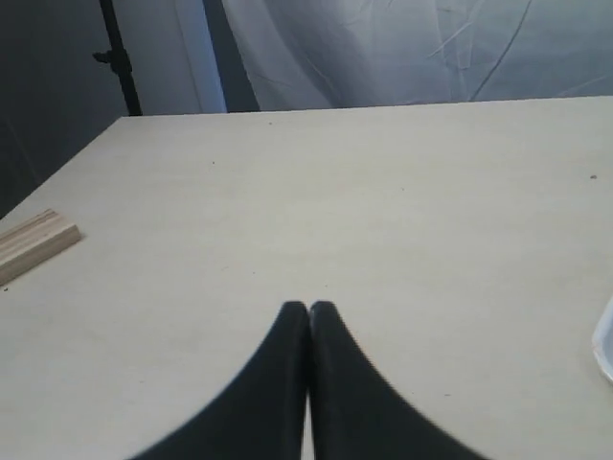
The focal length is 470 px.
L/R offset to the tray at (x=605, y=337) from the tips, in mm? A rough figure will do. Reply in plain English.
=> I need to move sideways to line up with the tray, and the move is 184 millimetres to the right.
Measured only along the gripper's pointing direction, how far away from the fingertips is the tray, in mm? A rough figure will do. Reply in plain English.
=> The forward offset of the tray from the gripper's fingertips along the gripper's axis is 146 millimetres.
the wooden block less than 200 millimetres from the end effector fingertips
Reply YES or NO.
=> NO.
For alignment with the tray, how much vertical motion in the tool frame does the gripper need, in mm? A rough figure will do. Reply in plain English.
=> The vertical component of the tray's offset from the gripper axis, in the wrist image, is 106 millimetres down.
